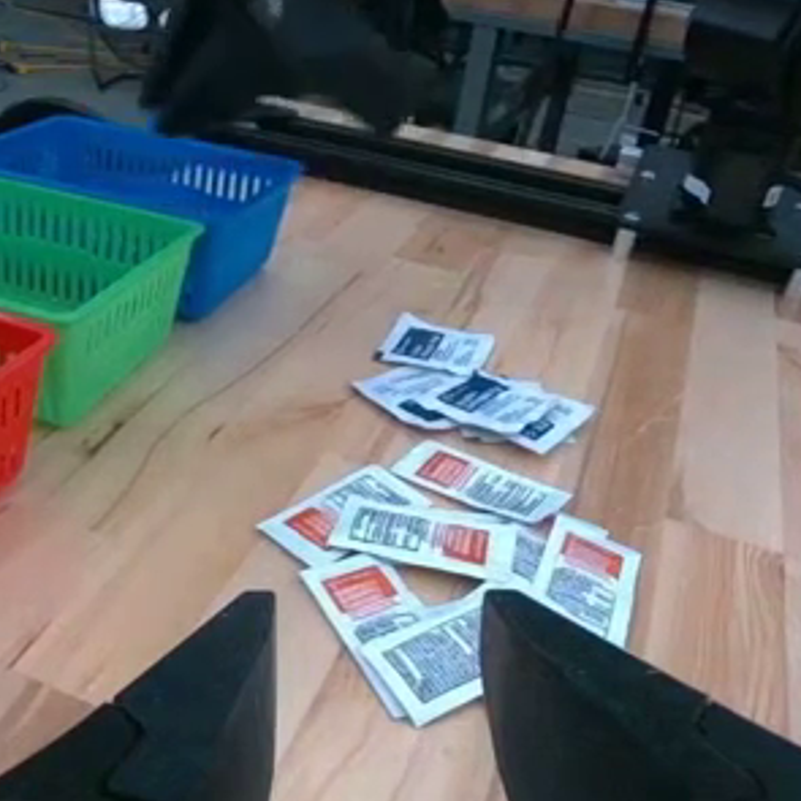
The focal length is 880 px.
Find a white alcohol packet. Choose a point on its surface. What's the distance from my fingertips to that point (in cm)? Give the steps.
Where the fingertips would meet: at (386, 637), depth ≈ 11.0 cm
White alcohol packet: at (435, 465), depth ≈ 35.2 cm
Ahead = object depth - fingertip depth = 35.2 - 11.0 = 24.2 cm
Right of the fingertips ≈ 4.2 cm
Down from the fingertips ≈ -2.6 cm
Straight-line distance = √(ahead² + right² + down²) = √(24.2² + 4.2² + (-2.6)²) = 24.7 cm
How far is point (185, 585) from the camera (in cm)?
28.6
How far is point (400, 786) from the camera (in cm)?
23.1
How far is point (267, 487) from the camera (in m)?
0.33
